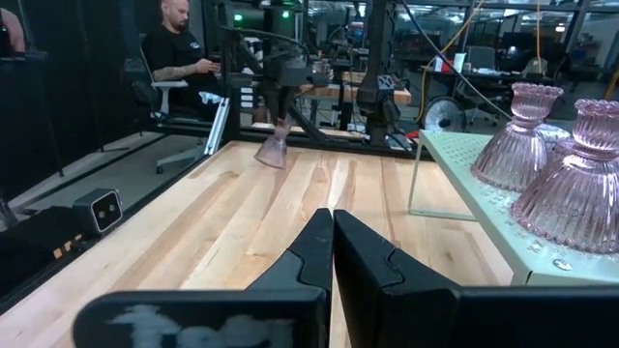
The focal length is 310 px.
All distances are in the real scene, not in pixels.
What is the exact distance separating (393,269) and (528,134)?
0.962 feet

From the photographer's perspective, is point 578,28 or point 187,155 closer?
point 187,155

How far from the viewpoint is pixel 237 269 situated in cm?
36.2

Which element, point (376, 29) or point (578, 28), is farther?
point (578, 28)

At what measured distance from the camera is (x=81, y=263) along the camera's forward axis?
353 mm

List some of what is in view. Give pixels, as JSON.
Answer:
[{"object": "chair", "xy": [170, 84]}]

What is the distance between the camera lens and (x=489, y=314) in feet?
0.11

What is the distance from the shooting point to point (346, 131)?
855mm

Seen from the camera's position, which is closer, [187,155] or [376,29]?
[376,29]

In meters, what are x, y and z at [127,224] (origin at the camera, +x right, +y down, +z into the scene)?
(-0.246, 0.072, 0.427)

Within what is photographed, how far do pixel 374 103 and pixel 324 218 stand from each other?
0.65m

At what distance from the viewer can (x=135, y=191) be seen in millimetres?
2271

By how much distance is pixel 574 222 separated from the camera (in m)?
0.20

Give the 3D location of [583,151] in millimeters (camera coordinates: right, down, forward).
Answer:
(185, -14, 209)

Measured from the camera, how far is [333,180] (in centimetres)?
60.0

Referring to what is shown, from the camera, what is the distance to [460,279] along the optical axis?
1.204 feet

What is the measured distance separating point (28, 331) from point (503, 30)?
4390 millimetres

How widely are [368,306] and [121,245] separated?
40.5cm
